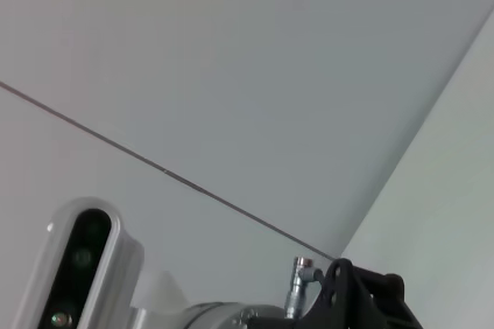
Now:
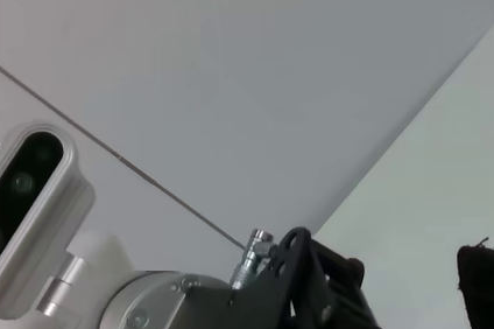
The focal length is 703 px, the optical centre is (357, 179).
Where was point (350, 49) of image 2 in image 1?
[369, 29]
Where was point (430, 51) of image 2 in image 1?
[450, 18]
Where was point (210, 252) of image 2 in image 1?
[262, 249]
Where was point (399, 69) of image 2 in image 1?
[421, 41]
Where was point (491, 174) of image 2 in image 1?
out of view
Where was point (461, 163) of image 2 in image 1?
out of view
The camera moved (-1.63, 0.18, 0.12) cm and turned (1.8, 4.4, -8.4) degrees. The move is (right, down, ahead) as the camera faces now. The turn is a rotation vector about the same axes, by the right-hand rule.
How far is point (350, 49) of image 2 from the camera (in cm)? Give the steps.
In image 1: (369, 29)
Lens distortion: small
Without the rotation = (369, 29) rotated by (-1.8, -4.4, 8.4) degrees = (335, 51)
Parallax in x = 335 - 350 = -15 px
Pixels from centre = 335 - 357 = -22 px
Depth = (focal length * move right - pixels from centre * move ahead) / parallax = (703 * (-1.63) - (-22) * 0.12) / (-15) = (-1145.89 - (-2.64)) / (-15) = -1143.25 / (-15) = 76.2 cm
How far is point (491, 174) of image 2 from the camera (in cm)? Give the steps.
In image 1: out of view, so can't triangulate
Depth by eye ≈ 62.2 cm
